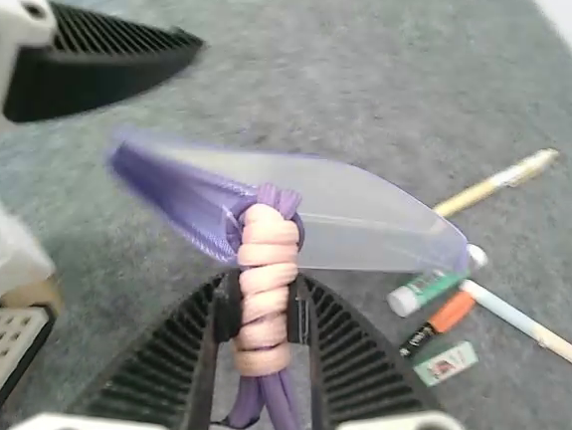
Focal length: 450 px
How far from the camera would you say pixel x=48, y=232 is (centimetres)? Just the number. 31.4
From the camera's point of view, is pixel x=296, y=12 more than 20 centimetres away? Yes
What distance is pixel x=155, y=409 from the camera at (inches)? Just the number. 3.1
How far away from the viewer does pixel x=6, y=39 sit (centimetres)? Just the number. 10.0
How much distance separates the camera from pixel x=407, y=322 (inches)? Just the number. 13.3
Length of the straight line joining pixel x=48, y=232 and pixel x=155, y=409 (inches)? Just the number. 10.8
